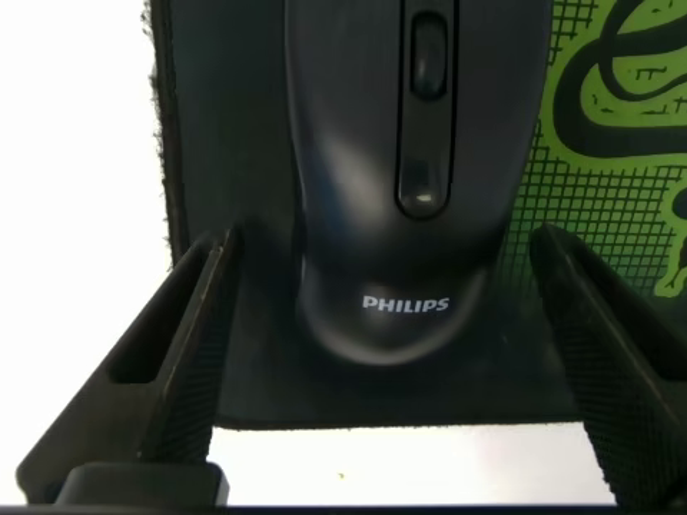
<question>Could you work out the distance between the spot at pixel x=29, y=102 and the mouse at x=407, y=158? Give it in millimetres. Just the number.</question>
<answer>98</answer>
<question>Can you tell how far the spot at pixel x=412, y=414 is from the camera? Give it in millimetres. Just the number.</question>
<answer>165</answer>
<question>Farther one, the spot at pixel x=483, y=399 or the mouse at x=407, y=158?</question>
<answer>spot at pixel x=483, y=399</answer>
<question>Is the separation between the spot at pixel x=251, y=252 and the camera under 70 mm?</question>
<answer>no</answer>
